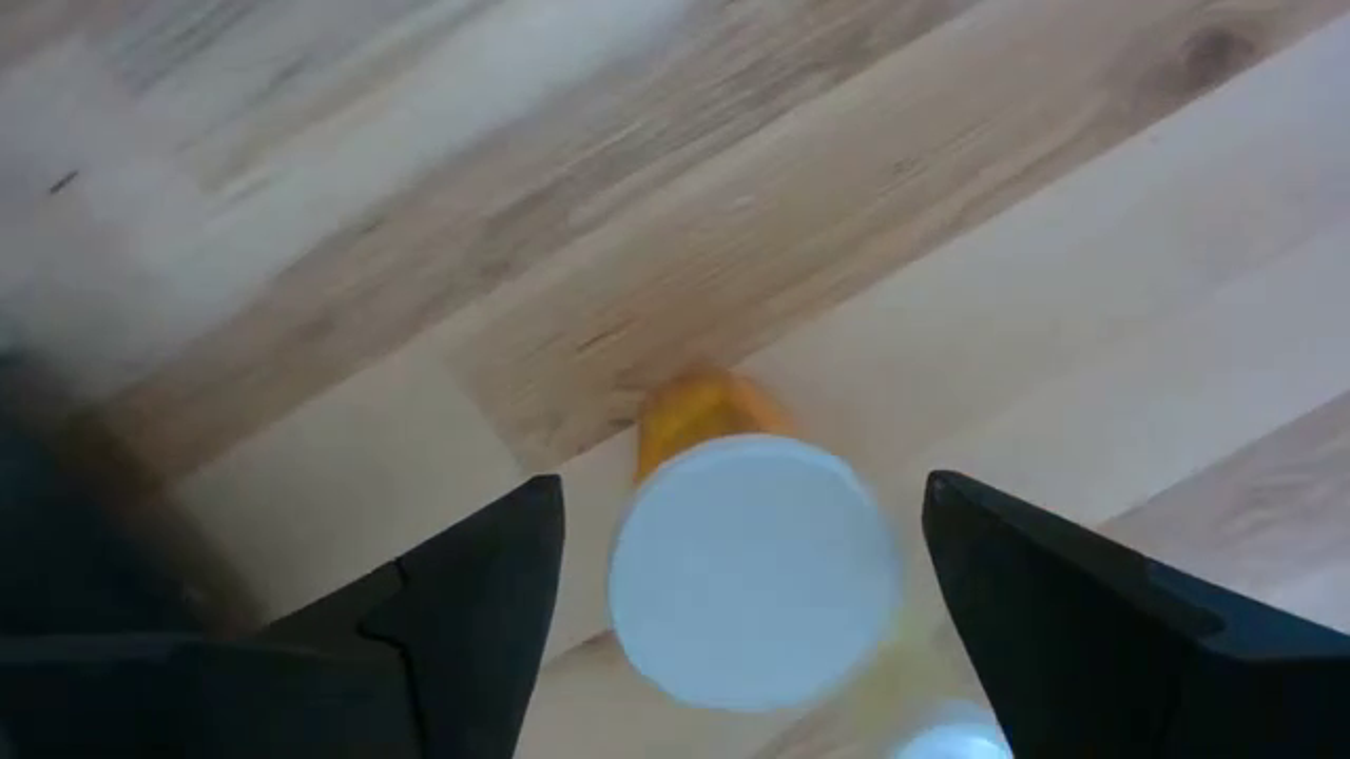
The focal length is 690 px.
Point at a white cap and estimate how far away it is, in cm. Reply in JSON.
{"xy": [756, 559], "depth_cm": 10.4}
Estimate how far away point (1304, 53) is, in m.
0.160
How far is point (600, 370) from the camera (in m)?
0.170
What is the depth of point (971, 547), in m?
0.091
